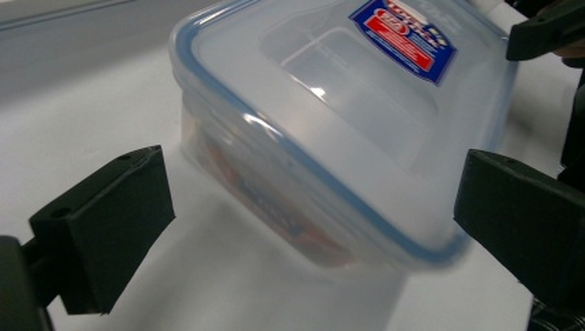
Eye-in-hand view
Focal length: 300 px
How far does the spot at (x=524, y=308) lie from the point of view of this shot, in centimeters? Answer in JSON.
=> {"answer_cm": 18}
distance from camera to the spot at (x=111, y=50), in centimeters? Answer in JSON.
=> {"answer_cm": 17}
please estimate depth for the spot at (x=278, y=229)
I need it in centimeters. Answer in JSON.
=> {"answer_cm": 15}
Work out how far the spot at (x=26, y=131) is from the camera's viewpoint. I need it in centimeters. Answer in JSON.
=> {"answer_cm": 13}
What is the depth value of the spot at (x=84, y=117), in centimeters? Answer in JSON.
=> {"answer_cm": 14}
